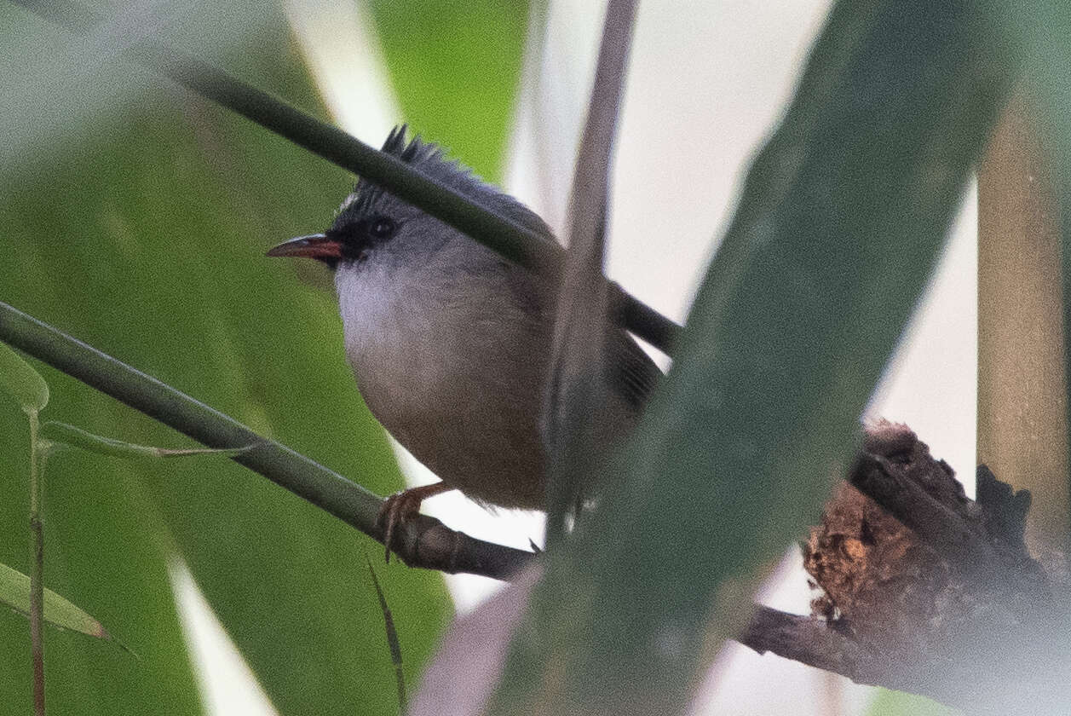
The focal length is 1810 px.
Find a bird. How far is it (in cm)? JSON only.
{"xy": [457, 337], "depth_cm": 28.6}
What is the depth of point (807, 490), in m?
0.15
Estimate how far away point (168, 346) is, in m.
0.26
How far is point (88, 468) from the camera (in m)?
0.25
